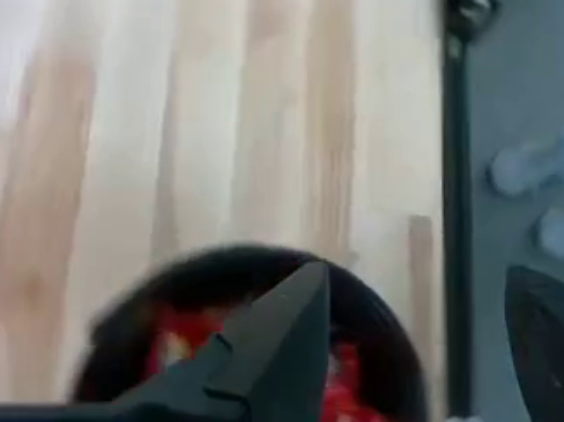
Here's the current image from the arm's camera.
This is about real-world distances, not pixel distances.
1. What is the direct line distance between pixel <119, 30> and pixel <383, 201>?
20.9 centimeters
2. What is the direct line distance between pixel <28, 258> and pixel <515, 149>?
117.9 centimeters
3. What is the direct line distance between pixel <21, 185> and pixel <184, 285>?
16.1 centimeters
4. Please tell me the depth of pixel <515, 149> as seen from the camera.
128.7 centimeters
